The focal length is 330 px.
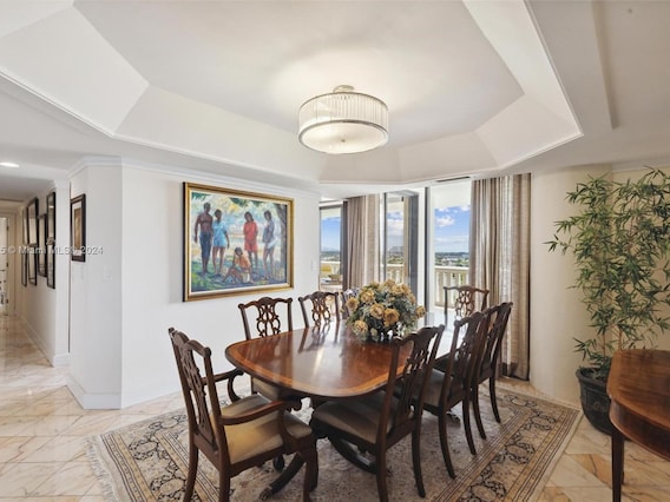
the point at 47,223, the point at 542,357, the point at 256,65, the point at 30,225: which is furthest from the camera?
the point at 30,225

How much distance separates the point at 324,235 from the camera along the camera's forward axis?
6162mm

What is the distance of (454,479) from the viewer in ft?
6.86

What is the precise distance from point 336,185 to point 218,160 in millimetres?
1621

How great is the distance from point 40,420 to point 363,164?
397cm

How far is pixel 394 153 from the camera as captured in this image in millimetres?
3863

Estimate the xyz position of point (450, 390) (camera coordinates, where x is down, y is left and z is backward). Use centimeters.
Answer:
(97, -80, -232)

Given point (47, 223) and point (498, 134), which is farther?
point (47, 223)

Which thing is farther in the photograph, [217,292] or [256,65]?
[217,292]

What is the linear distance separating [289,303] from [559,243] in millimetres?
2570

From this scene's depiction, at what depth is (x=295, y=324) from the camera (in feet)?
15.3

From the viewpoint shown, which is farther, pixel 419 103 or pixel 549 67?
pixel 419 103

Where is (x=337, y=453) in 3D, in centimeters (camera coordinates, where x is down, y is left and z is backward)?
(142, -2, -234)

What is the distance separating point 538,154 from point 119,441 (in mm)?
4033

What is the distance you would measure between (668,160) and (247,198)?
4.05 metres

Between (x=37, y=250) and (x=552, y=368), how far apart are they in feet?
22.2

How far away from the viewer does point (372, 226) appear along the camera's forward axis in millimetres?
5438

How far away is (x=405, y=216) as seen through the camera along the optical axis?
210 inches

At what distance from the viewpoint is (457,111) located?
2.76 metres

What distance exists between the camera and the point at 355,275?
5.60m

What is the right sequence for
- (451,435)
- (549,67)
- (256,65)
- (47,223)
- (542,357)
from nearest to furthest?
(549,67) → (256,65) → (451,435) → (542,357) → (47,223)

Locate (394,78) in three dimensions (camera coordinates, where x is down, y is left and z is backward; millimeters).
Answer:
(-1148, -394, -2221)

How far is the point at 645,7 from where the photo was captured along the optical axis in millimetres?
1229
